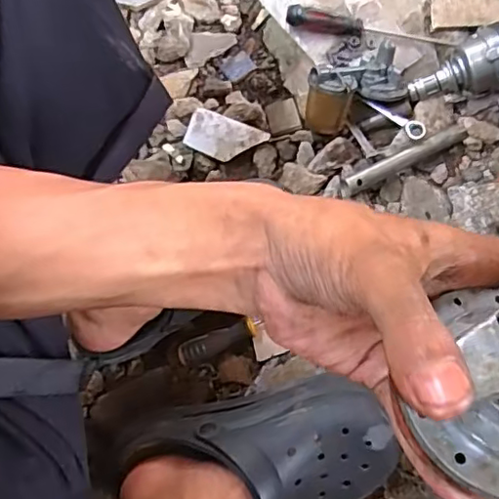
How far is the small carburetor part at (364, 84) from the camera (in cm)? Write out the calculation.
Edges: (304, 123), (407, 84)
Physical size ≈ 13.1 cm
Size in pixels = √((407 - 304)² + (123 - 84)²) = 110 px
Focal length ≈ 590 px
Depth = focal length · physical size / size in pixels = 590 · 13.1 / 110 = 70.3 cm
